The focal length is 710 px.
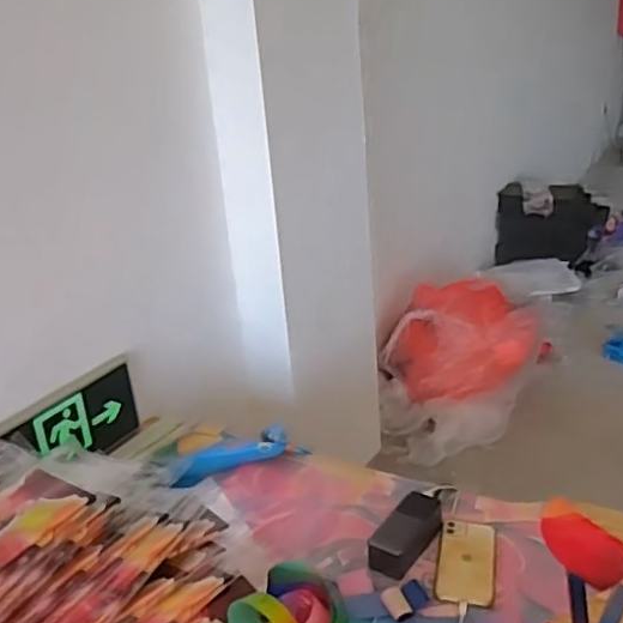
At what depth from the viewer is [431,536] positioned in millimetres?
1003

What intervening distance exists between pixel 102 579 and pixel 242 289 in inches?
30.68

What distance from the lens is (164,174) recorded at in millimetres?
1347

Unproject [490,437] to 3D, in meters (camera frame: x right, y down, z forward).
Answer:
(0.548, 0.387, 2.160)

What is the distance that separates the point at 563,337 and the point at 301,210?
1.604 m

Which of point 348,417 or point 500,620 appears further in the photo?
point 348,417

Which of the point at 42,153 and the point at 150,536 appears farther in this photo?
the point at 42,153

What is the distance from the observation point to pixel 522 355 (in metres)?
2.130

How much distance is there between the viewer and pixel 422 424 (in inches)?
84.82

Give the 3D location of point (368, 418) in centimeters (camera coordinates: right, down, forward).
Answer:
(16.3, 30.7, 202.4)

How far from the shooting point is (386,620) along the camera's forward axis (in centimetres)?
88.1

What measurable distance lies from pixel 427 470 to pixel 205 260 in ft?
3.133

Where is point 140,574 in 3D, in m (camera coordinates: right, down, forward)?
(-0.219, 0.337, 0.908)

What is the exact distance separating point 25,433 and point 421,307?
1.384m

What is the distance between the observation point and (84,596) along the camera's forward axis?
0.859 m

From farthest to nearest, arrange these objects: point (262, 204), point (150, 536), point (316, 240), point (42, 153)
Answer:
point (316, 240) → point (262, 204) → point (42, 153) → point (150, 536)

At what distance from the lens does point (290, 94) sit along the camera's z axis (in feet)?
4.880

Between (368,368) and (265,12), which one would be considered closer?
(265,12)

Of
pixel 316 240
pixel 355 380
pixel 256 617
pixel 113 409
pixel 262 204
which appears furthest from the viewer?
pixel 355 380

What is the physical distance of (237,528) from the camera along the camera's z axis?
101.7 cm

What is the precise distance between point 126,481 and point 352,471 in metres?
0.371

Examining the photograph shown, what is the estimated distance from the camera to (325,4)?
60.01 inches

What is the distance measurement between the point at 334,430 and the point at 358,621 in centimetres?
104.4
